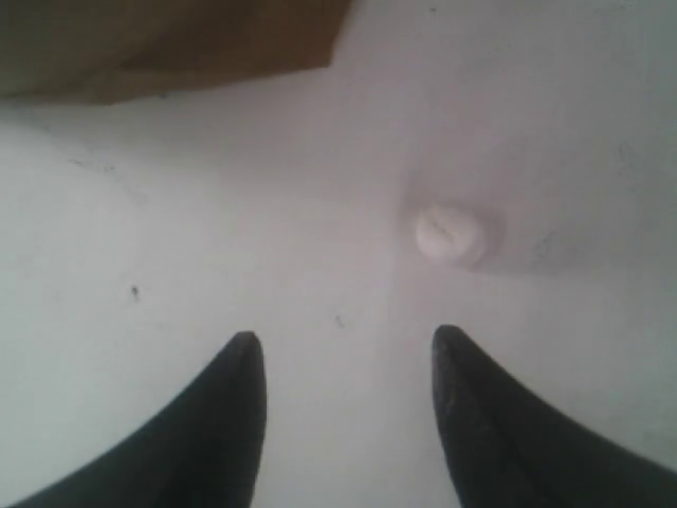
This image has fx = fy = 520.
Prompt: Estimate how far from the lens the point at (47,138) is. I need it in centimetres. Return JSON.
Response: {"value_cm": 18.9}

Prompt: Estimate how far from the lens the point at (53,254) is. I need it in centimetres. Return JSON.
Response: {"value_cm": 19.0}

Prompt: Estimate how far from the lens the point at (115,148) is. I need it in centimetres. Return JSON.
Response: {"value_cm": 18.7}

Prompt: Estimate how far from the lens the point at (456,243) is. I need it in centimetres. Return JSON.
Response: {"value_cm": 17.6}

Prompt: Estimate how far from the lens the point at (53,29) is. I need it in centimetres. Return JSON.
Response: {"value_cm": 10.7}

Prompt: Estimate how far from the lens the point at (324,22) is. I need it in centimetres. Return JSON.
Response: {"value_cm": 16.7}

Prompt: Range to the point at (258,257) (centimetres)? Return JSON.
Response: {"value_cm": 18.3}

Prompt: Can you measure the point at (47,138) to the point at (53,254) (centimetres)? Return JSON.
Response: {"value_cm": 4.2}

